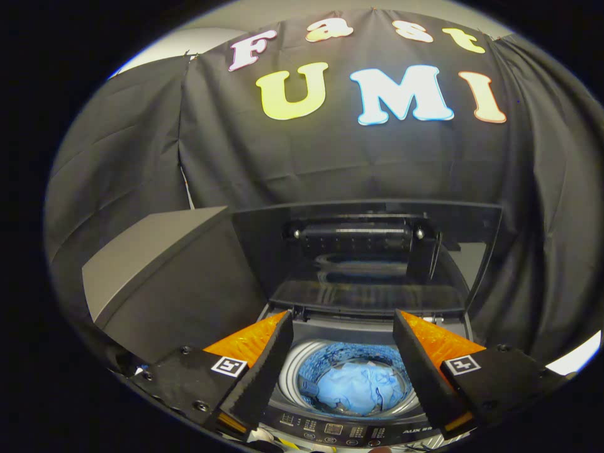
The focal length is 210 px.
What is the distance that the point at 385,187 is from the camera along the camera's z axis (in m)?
0.71

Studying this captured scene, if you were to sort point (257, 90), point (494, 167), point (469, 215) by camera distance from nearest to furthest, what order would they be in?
point (469, 215), point (494, 167), point (257, 90)

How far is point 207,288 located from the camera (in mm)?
282

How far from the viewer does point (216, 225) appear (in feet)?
1.04

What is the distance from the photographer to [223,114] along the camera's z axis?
0.81 m

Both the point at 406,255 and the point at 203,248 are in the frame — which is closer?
the point at 406,255

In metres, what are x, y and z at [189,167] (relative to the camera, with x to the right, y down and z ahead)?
(-0.604, -0.348, 0.915)

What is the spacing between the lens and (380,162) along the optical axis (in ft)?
2.25

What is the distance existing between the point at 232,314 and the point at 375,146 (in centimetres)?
72.6

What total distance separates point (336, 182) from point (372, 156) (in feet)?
0.60

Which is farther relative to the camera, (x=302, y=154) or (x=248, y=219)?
(x=302, y=154)

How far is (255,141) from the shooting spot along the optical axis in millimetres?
840

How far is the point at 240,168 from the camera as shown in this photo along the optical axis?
3.001 feet

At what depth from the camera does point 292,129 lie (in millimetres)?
767

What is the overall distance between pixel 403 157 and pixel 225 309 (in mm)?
743

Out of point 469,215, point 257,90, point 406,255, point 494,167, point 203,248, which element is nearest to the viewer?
point 469,215

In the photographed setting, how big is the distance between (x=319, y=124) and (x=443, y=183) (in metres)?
0.55

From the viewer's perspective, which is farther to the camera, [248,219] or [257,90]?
[257,90]

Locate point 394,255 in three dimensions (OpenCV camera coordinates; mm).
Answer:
(117, 43, 241)

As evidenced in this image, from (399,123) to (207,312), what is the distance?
0.82 metres

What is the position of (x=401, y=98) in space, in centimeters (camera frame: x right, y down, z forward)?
(32.1, -54.5, 54.3)

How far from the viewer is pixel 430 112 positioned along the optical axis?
1.711 feet

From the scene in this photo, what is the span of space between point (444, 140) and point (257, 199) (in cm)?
84.0
